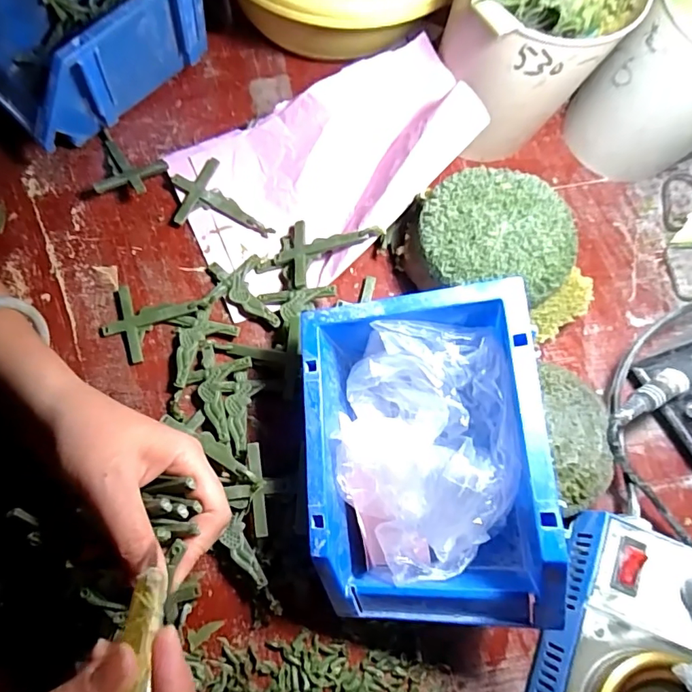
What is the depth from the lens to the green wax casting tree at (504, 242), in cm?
35.1
